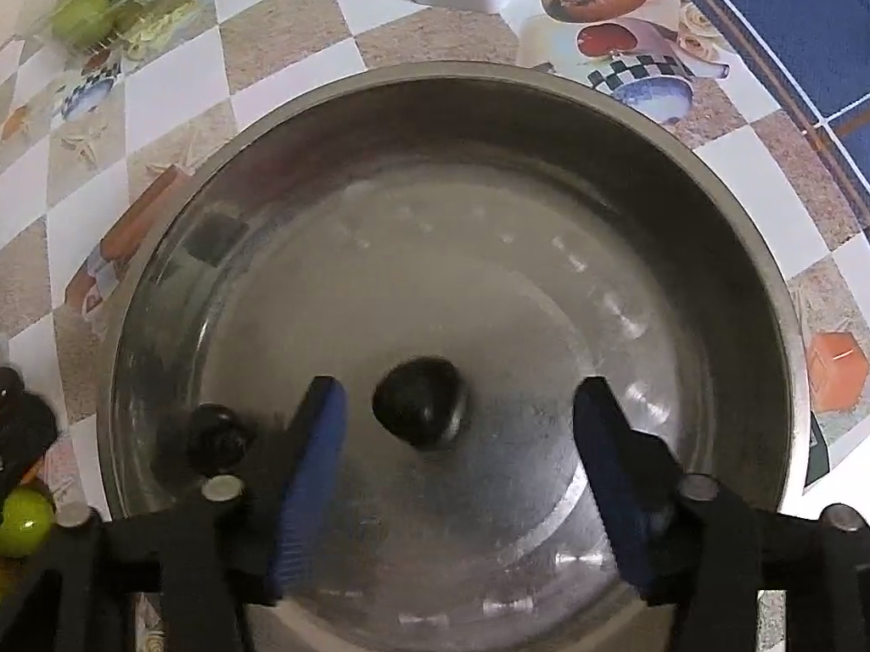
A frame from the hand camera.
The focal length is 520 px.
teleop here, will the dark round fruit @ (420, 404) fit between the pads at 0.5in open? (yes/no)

no

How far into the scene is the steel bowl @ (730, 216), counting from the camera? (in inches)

5.6in

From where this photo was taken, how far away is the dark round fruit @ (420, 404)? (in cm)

14.5cm

